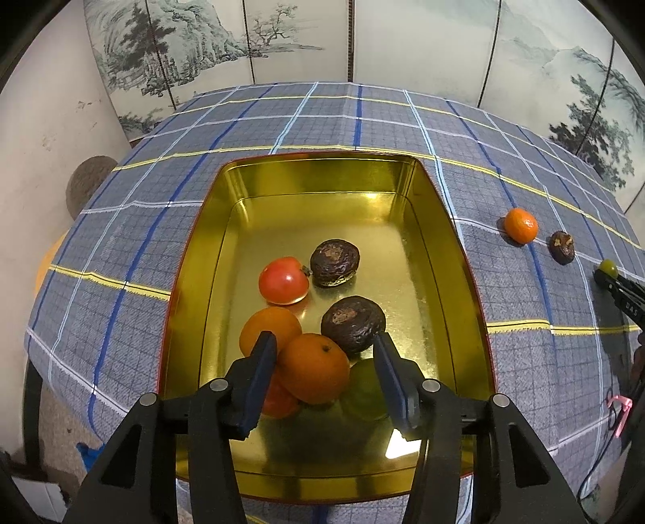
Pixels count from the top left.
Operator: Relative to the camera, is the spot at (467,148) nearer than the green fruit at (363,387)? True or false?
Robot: False
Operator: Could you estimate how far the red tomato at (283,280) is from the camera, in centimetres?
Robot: 16 cm
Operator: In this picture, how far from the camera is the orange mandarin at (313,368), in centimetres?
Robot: 11 cm
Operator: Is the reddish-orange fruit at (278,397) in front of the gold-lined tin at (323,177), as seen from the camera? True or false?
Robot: True
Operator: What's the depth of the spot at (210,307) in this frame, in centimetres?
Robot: 17 cm
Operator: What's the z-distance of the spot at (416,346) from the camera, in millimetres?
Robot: 157 mm
